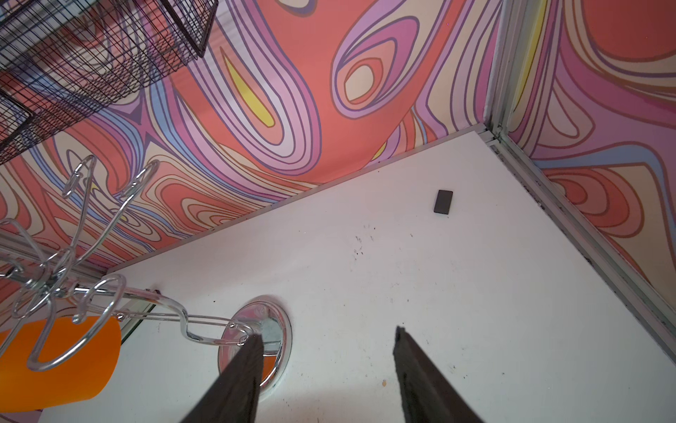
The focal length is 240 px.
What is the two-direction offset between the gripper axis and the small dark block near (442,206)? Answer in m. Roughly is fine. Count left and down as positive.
-0.23, 0.10
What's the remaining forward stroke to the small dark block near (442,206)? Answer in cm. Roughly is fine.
33
